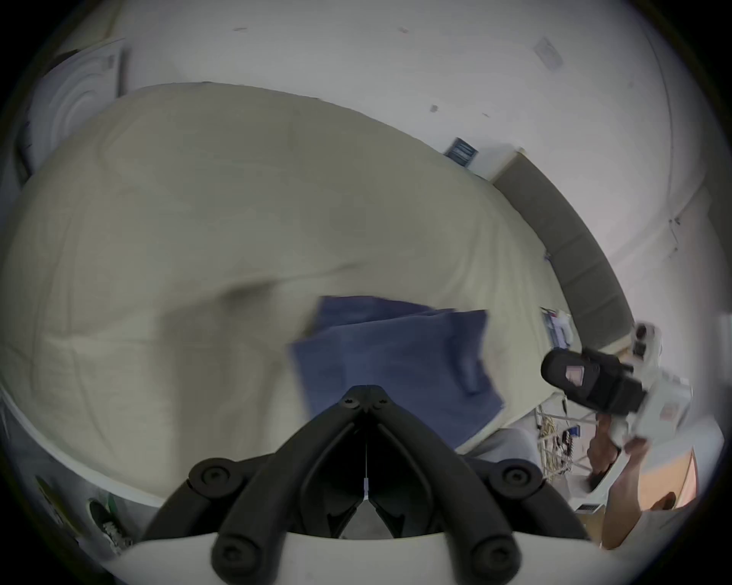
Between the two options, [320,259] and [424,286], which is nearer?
[320,259]

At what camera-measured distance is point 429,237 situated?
37.2cm

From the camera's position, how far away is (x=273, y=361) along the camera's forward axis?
0.572ft

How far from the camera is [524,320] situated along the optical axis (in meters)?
0.416

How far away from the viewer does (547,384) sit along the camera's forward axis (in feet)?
1.179

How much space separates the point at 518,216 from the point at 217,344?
1203mm

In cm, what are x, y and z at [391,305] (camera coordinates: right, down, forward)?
(3.0, 1.4, 25.2)

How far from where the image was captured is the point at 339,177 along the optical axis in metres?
0.350

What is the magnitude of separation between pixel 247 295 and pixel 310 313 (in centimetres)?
6.5

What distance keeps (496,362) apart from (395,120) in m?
1.127

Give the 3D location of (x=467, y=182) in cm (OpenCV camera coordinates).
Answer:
(40.2, -44.0, 72.5)

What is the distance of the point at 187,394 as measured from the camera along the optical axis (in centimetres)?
12.6

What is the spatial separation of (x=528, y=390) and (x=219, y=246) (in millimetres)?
544

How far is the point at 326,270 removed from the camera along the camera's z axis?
242 millimetres

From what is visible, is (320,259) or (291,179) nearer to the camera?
(320,259)

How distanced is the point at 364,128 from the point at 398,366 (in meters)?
0.712

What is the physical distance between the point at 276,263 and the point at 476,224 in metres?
0.526

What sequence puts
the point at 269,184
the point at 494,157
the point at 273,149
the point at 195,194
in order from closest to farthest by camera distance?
the point at 195,194 < the point at 269,184 < the point at 273,149 < the point at 494,157

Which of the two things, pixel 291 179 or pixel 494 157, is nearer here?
pixel 291 179

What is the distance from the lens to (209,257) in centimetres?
18.6

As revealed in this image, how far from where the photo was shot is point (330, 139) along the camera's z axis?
42.2 centimetres

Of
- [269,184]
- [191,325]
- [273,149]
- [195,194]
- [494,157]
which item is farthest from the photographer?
[494,157]

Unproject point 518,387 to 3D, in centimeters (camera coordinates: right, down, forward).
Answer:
(27.4, 17.1, 30.5)
